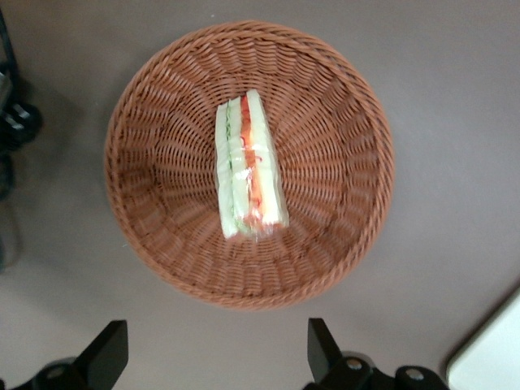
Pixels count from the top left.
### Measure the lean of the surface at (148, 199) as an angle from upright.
Roughly 34 degrees.

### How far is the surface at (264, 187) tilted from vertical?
Roughly 51 degrees.

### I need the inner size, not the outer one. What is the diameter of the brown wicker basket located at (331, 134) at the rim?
Roughly 27.3 centimetres.

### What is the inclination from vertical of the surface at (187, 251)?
Roughly 42 degrees.

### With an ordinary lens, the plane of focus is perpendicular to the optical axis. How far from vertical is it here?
Roughly 77 degrees.

